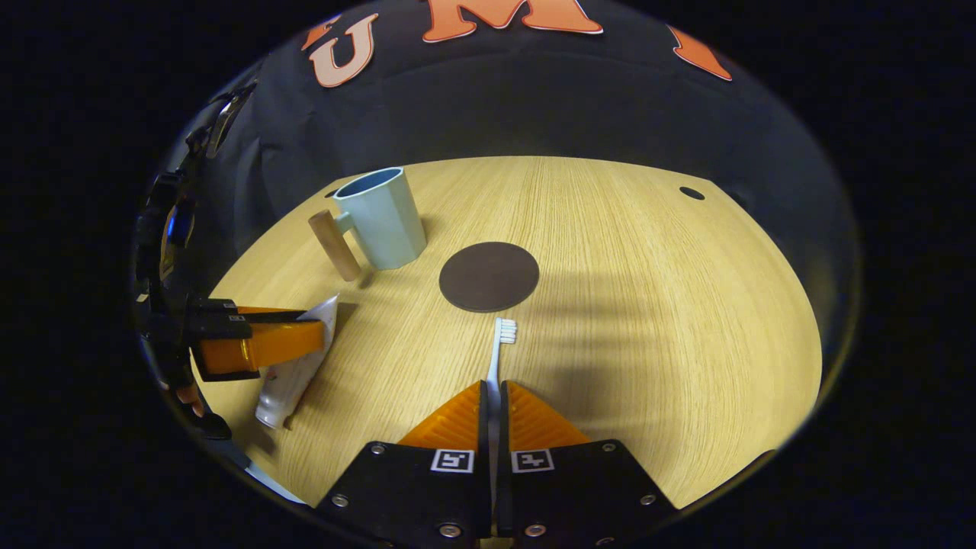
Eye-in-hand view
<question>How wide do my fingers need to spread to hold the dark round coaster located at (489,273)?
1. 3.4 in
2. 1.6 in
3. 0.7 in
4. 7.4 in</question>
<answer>1</answer>
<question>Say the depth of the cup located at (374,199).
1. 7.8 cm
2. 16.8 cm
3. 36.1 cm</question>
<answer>2</answer>
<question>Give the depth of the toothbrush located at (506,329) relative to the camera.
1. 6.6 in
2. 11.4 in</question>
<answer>1</answer>
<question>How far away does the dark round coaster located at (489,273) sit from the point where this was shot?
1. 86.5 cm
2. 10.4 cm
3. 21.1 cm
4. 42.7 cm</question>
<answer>3</answer>
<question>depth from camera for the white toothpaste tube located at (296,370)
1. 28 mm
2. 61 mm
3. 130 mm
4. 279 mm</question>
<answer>3</answer>
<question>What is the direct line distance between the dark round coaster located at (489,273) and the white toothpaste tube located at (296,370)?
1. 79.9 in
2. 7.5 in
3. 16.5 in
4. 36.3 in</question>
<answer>2</answer>
